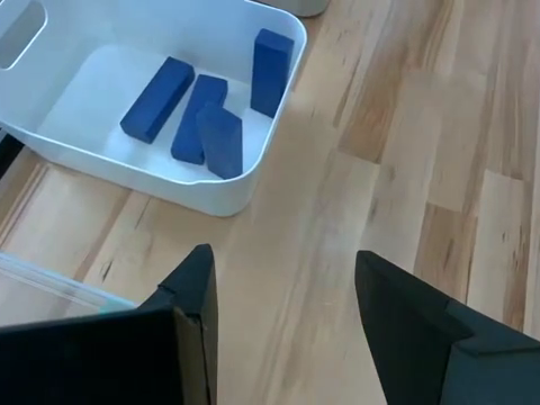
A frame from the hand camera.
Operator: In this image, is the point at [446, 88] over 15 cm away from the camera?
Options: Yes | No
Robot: Yes
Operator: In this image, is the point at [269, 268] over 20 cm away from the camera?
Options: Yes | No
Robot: Yes
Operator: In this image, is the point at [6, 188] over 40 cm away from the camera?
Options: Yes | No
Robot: No
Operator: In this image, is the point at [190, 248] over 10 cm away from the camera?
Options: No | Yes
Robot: Yes
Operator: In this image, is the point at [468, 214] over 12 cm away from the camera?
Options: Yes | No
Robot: Yes
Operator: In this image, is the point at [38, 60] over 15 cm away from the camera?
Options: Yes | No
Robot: Yes
